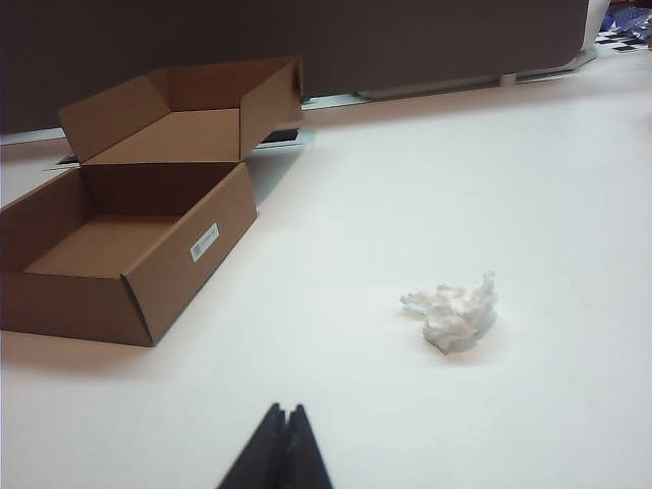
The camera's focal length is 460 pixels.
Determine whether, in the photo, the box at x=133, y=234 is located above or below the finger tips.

above

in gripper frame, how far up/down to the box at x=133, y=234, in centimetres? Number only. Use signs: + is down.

15.6

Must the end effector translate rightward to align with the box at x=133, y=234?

no

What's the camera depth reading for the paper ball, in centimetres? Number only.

30.0

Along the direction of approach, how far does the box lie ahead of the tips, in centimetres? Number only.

33.8

